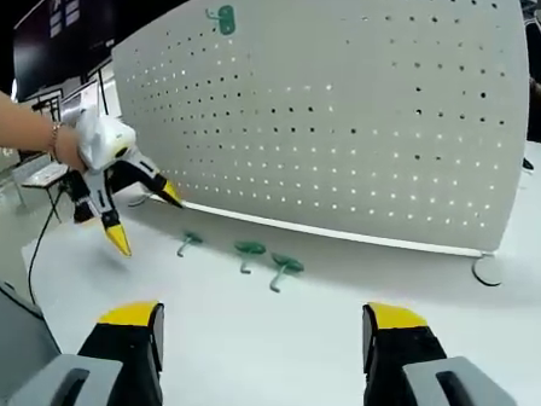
Q1. Okay, the surface at (149, 152) versus the surface at (205, 137): which one's closer to the camera?
A1. the surface at (205, 137)

Q2. Quick one: the surface at (111, 90) nearer the lens than the surface at (277, 238)? True or false?
A2. false

Q3. Of the surface at (51, 145) and the surface at (146, 383), which has the smaller depth?
A3. the surface at (146, 383)

Q4. Estimate the distance from the camera to the surface at (294, 371).
A4. 18.8 cm

Q5. What is the Euclidean distance between the surface at (111, 90) and the surface at (205, 137)?
A5. 581.9 cm

Q6. The surface at (51, 145) is how far from the surface at (294, 371)?
A6. 42.1 cm

